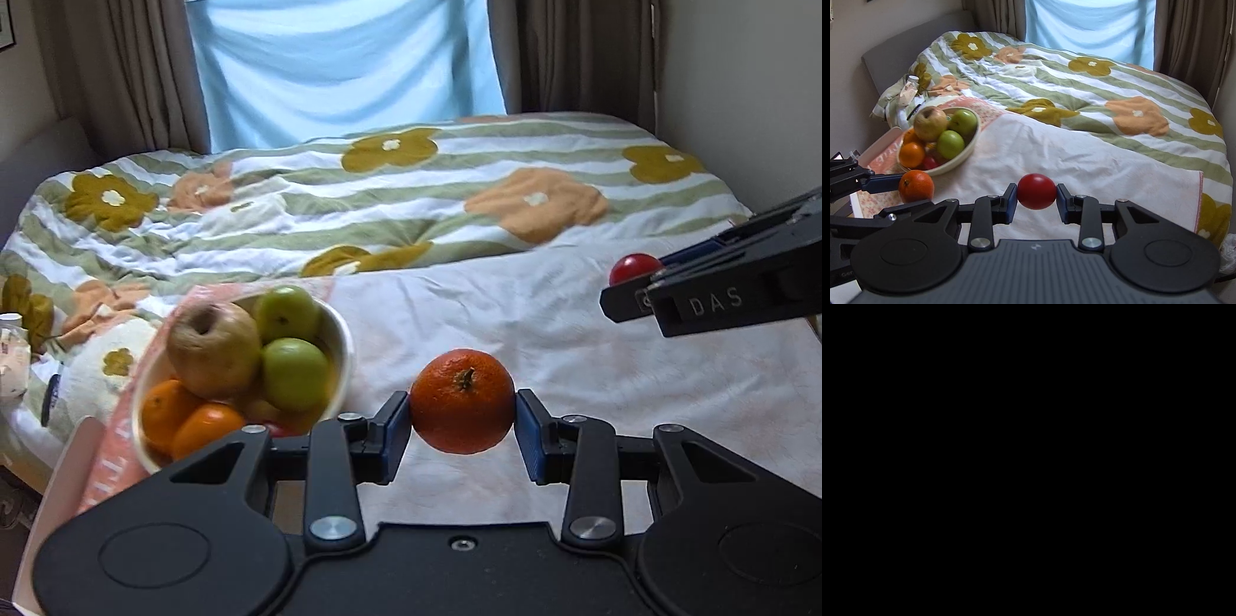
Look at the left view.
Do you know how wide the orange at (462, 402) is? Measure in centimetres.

3.4 centimetres

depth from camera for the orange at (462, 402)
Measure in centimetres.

13.4 centimetres

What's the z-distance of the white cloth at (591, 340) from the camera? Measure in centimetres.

34.0 centimetres

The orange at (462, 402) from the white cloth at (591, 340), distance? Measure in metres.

0.229 metres

